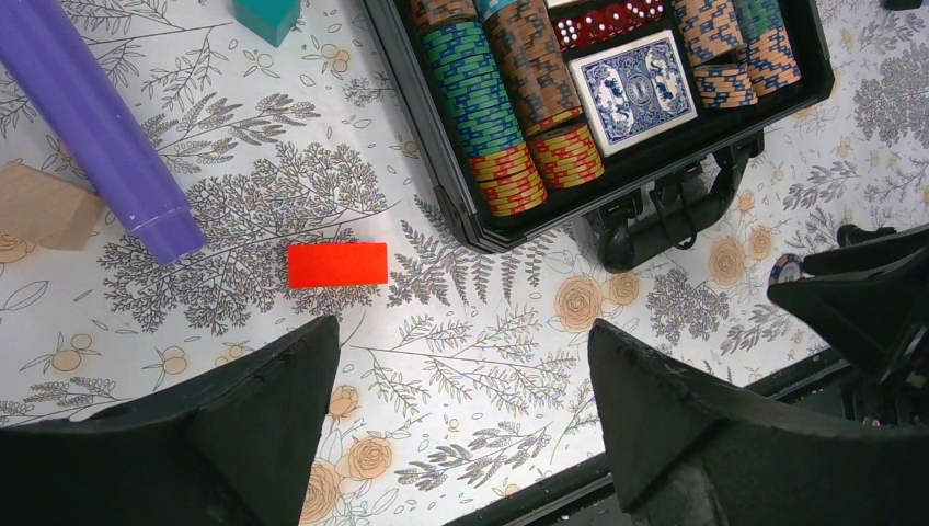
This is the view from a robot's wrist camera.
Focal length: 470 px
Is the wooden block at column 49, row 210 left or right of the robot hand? left
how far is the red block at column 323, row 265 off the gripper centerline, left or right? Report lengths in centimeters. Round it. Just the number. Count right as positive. -8
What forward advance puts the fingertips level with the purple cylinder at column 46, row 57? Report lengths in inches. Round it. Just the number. 5
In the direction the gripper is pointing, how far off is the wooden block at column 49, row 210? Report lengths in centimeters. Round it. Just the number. 7
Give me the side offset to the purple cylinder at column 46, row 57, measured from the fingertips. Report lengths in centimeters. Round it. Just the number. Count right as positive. -18
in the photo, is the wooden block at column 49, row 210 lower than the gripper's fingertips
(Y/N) N
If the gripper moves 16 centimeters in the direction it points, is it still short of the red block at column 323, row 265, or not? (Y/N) N
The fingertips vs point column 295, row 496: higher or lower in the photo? higher
